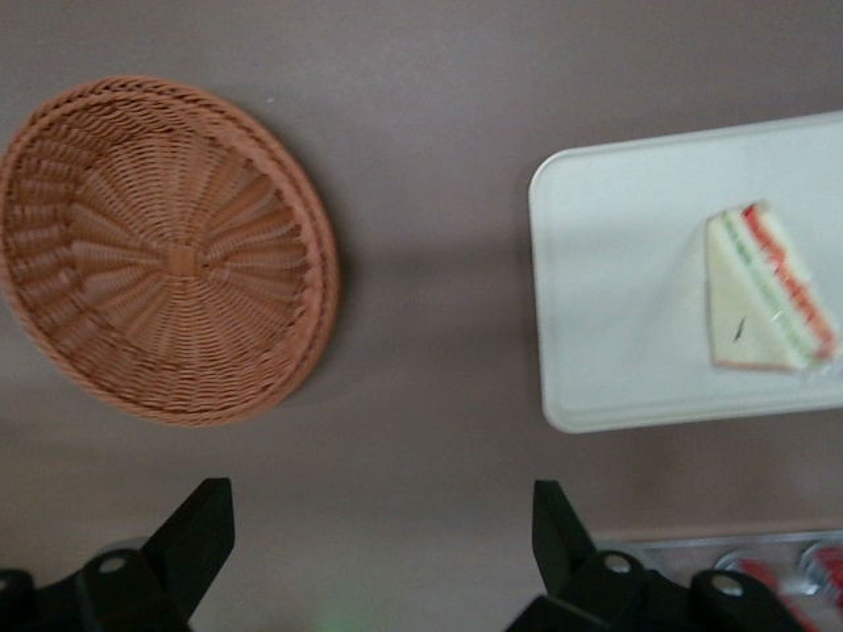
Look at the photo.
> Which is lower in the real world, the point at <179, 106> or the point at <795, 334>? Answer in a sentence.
The point at <179, 106> is lower.
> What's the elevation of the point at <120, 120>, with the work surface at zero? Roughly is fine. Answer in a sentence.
It's 35 mm up.
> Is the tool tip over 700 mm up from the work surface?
no
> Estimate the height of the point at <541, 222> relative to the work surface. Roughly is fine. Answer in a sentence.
It's 0 mm up.
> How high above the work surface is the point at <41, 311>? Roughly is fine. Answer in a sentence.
Its height is 43 mm.
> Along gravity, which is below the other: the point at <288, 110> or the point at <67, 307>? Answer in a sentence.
It's the point at <288, 110>.
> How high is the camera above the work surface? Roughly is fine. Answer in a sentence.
The camera is at 458 mm.
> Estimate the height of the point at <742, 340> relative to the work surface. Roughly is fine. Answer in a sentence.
Its height is 47 mm.
